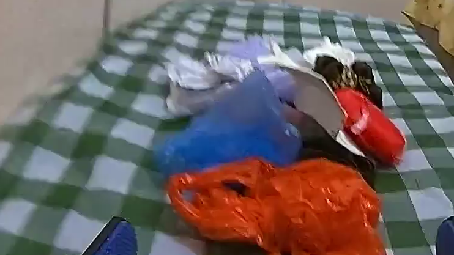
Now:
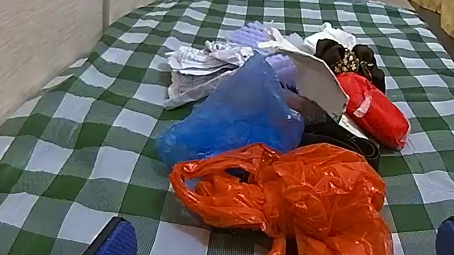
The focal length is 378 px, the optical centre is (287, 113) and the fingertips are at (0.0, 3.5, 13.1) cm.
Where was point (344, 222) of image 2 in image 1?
[339, 238]
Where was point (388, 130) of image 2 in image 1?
[384, 147]
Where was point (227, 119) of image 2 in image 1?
[225, 133]
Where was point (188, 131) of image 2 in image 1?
[187, 143]
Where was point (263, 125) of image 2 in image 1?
[261, 139]
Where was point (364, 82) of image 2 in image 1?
[362, 98]
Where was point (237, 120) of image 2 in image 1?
[235, 133]
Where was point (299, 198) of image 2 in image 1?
[296, 213]
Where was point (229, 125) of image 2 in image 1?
[228, 138]
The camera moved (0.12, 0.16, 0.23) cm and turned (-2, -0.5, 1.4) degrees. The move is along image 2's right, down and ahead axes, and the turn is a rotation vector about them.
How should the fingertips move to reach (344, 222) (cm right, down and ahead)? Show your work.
Same point in image 1: (339, 238)
Lens distortion: small
Without the rotation = (339, 238) rotated by (2, 0.5, -1.4) degrees = (345, 222)
Shift in x = 345 - 344 = 1 px, too small to triangulate
Depth by eye ≈ 19.4 cm
Right of the camera ≈ 3.0 cm
Down from the camera ≈ 5.8 cm
Offset = (right, down, depth) - fingertips = (3.0, 5.8, 19.4) - (0.0, 3.5, 13.1) = (3.0, 2.3, 6.3) cm
Would the fingertips close on that exact spot? no
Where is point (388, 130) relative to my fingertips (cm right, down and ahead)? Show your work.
Same point in image 1: (384, 147)
Lens distortion: small
Without the rotation = (384, 147) rotated by (2, 0.5, -1.4) degrees = (388, 131)
Shift in y = 131 - 130 = 1 px, too small to triangulate
Depth by eye ≈ 29.7 cm
Right of the camera ≈ 8.1 cm
Down from the camera ≈ 1.4 cm
Offset = (right, down, depth) - fingertips = (8.1, 1.4, 29.7) - (0.0, 3.5, 13.1) = (8.1, -2.1, 16.6) cm
Would the fingertips close on that exact spot? no
